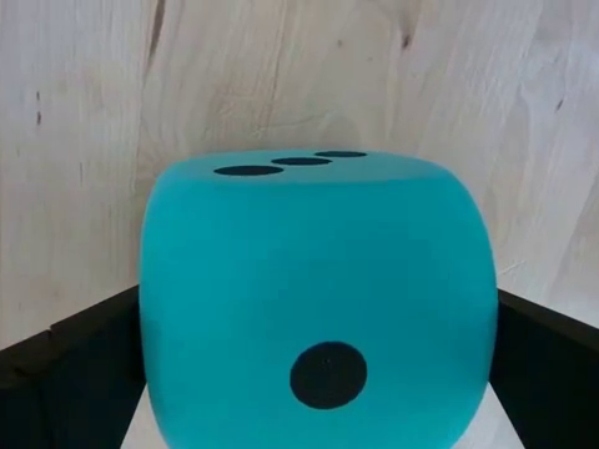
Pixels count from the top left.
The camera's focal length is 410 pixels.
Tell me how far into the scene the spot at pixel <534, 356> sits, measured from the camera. Roughly 8.3 cm
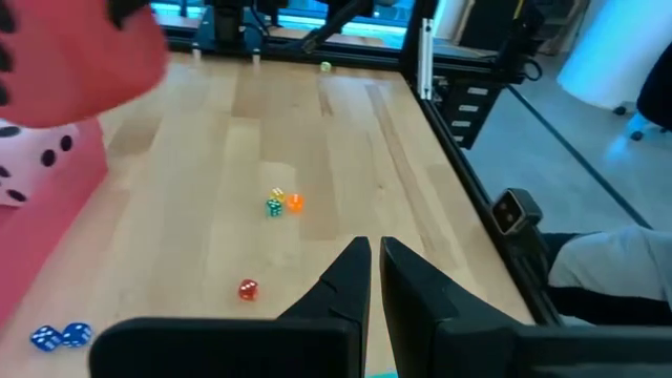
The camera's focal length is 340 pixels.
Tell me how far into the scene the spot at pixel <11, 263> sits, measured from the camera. Roughly 26.3 cm
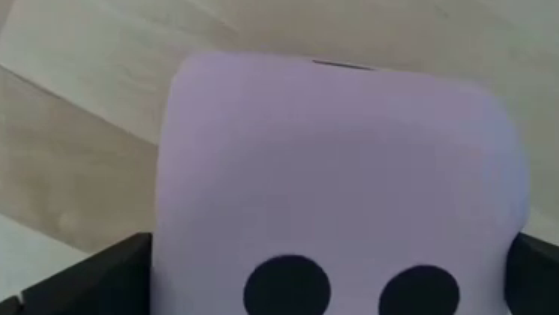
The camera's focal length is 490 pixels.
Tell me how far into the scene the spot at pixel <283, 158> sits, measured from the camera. Roughly 8.9 cm
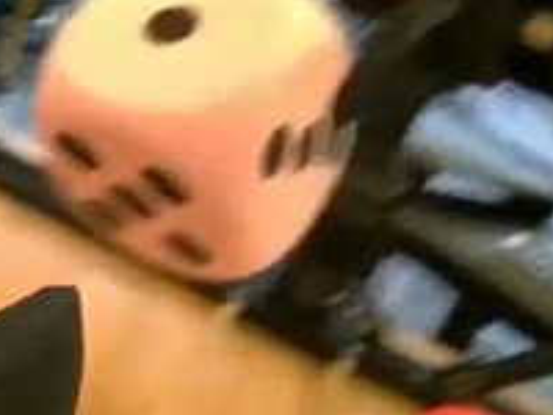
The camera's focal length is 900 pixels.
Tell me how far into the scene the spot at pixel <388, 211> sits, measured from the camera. Roughly 77.0 cm
